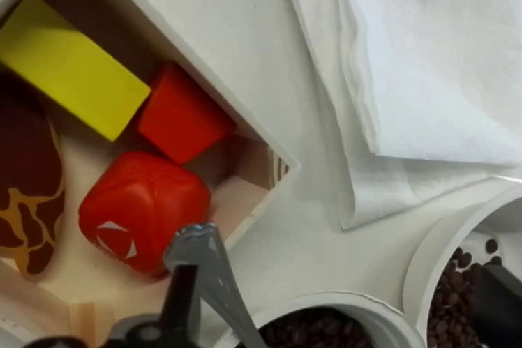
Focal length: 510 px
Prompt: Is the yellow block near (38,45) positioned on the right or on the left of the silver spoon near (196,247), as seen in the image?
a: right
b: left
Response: b

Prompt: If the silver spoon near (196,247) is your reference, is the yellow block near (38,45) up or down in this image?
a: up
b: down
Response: a

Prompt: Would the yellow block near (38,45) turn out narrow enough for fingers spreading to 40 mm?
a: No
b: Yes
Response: b

